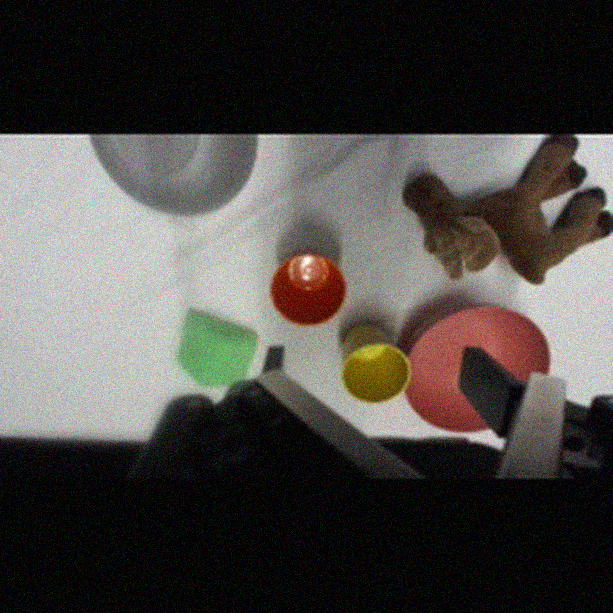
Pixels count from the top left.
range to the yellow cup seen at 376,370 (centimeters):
43.9
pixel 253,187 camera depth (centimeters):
38.6
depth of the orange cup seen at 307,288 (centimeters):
42.0
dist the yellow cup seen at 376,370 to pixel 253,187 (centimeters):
27.8
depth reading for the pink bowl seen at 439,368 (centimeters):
46.2
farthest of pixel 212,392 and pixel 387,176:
pixel 212,392
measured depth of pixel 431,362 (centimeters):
45.9
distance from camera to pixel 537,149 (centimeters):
37.0
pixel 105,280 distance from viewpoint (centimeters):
42.6
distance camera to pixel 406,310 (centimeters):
43.7
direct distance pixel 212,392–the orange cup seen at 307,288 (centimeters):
21.1
